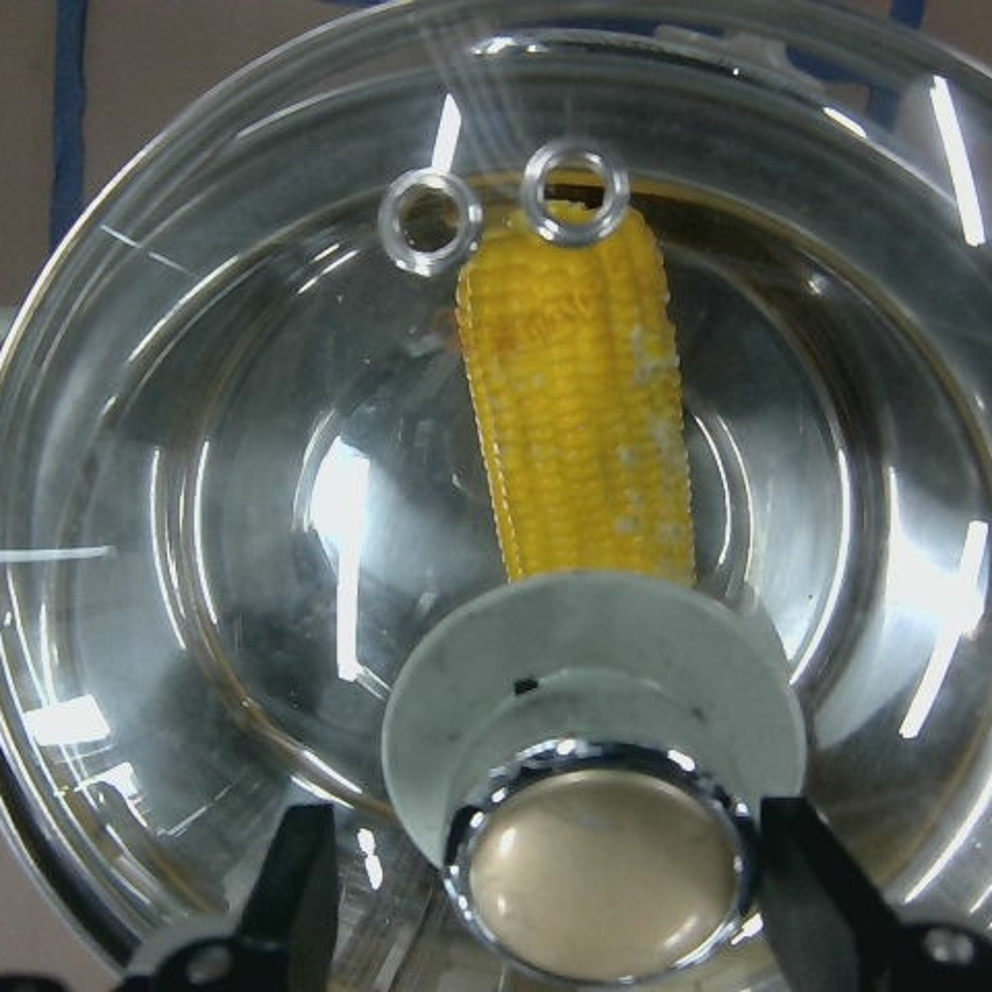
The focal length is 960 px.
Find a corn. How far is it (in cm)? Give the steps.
Position in the image: (567, 335)
Edges: (476, 409), (678, 389)
Size in the image = √((678 − 476)² + (409 − 389)²) = 203 px
True size ≈ 4.8 cm
Distance = focal length × true size ÷ size in the image = 960 × 4.8 ÷ 203 = 22.7 cm
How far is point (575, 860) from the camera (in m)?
0.137
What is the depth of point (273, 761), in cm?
27.9
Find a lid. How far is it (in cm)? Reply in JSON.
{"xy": [236, 494], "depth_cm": 26.4}
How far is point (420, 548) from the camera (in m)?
0.297
